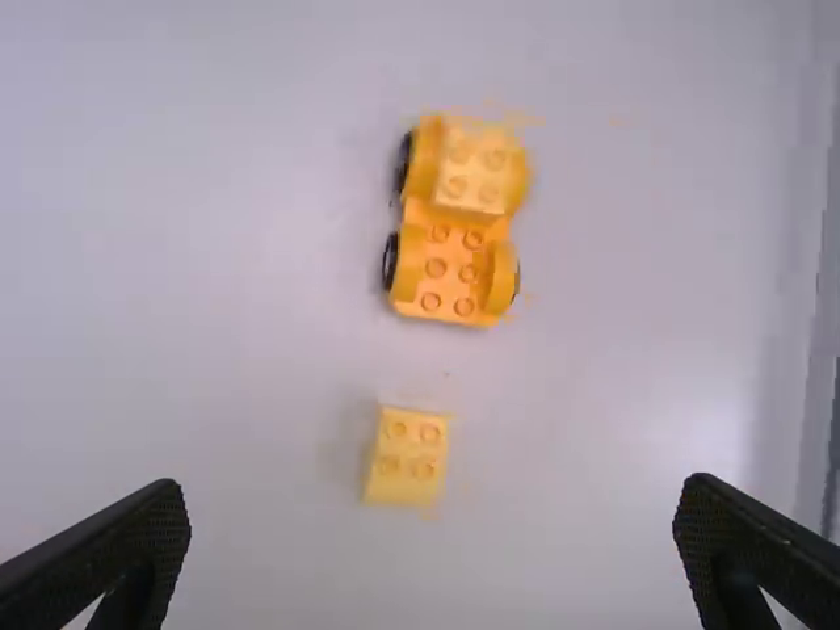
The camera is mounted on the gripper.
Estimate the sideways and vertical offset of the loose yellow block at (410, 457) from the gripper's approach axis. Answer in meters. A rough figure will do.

You'd move 0.01 m left and 0.08 m down.

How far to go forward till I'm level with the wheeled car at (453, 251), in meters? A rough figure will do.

Estimated 0.16 m.

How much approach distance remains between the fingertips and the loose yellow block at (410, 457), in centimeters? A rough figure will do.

Approx. 11 cm.

